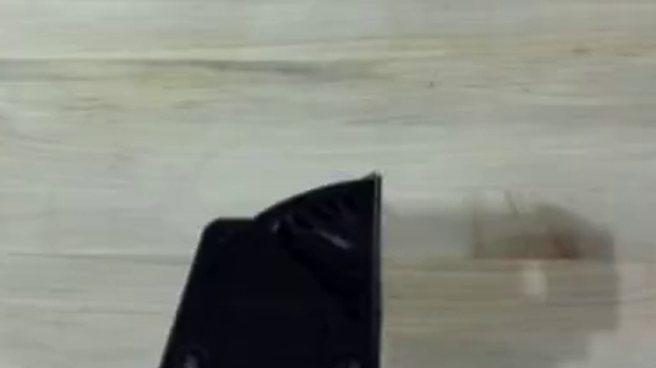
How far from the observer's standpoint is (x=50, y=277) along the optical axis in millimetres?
459

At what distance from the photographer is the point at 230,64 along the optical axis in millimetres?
470

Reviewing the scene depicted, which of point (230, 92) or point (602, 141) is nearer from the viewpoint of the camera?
point (602, 141)

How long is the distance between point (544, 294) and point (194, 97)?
0.279 m

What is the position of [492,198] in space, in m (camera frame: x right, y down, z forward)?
(0.114, 0.010, 0.434)

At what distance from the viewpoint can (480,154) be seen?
0.440m

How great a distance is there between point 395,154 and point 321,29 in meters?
0.108

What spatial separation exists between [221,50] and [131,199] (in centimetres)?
12.4

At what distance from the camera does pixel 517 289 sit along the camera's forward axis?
0.424 metres

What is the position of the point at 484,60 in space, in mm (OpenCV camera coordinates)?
(112, -89, 449)

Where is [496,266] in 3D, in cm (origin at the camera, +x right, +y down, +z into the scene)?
(11.4, 5.6, 42.8)

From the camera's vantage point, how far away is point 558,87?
1.445 ft

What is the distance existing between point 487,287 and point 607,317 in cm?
8.1

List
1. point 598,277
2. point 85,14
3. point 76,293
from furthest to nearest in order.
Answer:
1. point 85,14
2. point 76,293
3. point 598,277

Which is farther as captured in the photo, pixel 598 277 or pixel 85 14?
pixel 85 14

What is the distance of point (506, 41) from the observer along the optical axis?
44.9 cm

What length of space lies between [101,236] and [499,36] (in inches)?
12.35

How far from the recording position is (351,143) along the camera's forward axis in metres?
0.451

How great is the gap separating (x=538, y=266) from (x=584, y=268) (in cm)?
3.1

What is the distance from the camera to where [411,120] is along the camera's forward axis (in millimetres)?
448

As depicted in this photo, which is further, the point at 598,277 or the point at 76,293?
the point at 76,293

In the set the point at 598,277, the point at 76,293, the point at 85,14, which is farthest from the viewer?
the point at 85,14

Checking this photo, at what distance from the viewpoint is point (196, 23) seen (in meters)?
0.478
